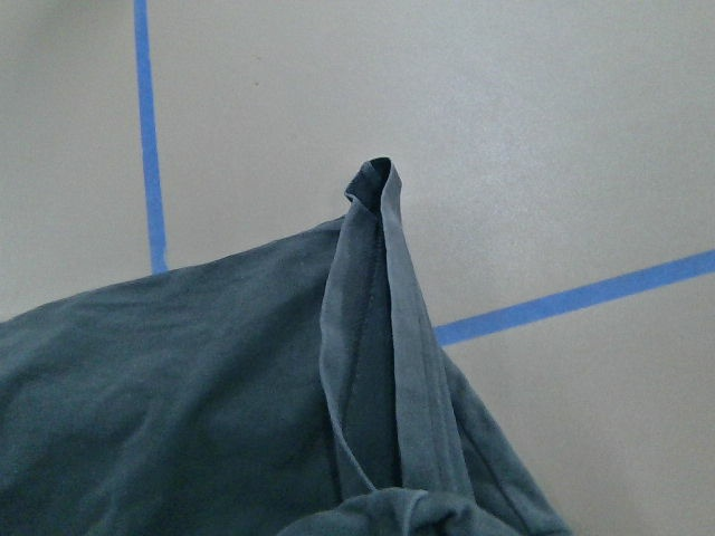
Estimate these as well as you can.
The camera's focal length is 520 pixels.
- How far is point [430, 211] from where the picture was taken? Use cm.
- approx. 27.0 cm
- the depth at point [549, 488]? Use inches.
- approx. 8.3 in
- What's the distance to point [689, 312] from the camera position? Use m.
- approx. 0.228 m
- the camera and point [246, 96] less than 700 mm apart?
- yes
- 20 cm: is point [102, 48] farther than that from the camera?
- yes
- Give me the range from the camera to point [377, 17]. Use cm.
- approx. 33.1 cm
